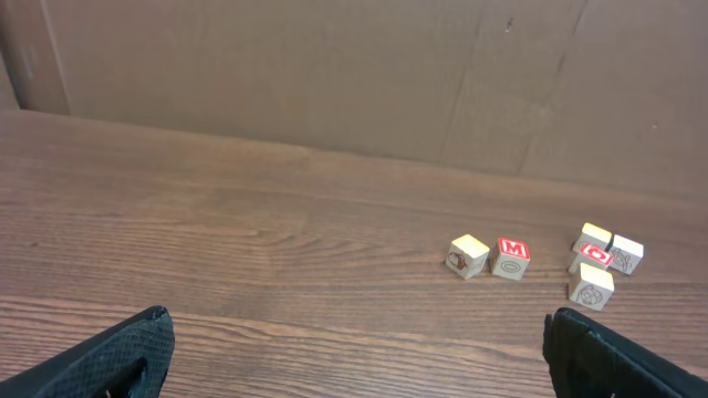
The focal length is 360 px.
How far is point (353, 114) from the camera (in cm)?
59.9
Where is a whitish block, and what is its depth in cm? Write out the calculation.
Pixel: (591, 286)
Edge pixels: (584, 304), (598, 268)
Size in pixels = sqrt((598 - 584)**2 + (304 - 268)**2) = 39 px
Physical size ~ 3.9 cm
Distance = focal length * physical size / size in pixels = 360 * 3.9 / 39 = 36.0 cm
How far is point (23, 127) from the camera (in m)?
0.527
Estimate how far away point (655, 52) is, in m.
0.538
